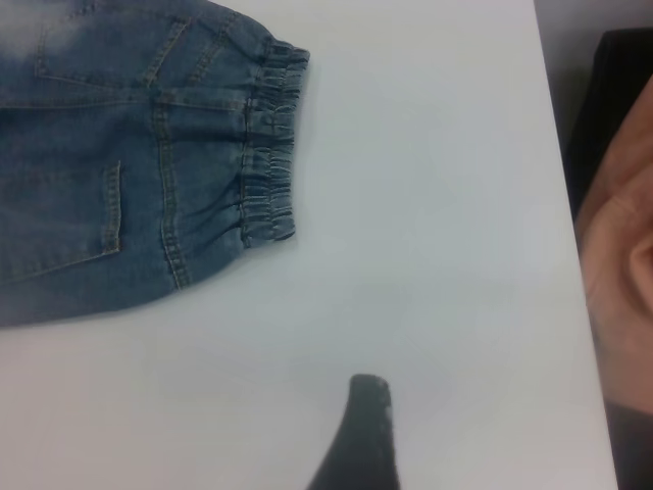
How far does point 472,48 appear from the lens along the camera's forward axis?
0.63 metres

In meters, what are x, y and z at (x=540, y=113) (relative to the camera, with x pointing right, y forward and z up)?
(0.205, 0.584, 0.128)

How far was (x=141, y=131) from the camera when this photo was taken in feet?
1.73

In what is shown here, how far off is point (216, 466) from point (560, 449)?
228mm

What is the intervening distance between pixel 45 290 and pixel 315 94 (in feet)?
0.98

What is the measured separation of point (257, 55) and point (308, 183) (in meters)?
0.14

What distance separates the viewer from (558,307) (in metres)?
0.47

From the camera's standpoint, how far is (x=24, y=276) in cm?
46.3

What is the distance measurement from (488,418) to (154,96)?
372 millimetres

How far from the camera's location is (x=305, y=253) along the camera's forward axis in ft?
1.62

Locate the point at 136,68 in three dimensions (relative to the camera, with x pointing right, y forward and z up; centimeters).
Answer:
(-16.1, 54.4, 15.8)

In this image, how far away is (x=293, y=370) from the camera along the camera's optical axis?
441 millimetres

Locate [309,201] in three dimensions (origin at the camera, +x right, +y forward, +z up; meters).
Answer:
(-0.010, 0.522, 0.041)

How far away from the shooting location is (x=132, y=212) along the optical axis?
0.49 m

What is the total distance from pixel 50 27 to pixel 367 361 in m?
0.42

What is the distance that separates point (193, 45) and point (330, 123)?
143mm

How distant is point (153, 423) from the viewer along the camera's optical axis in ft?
1.38

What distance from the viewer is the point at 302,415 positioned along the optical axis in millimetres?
424
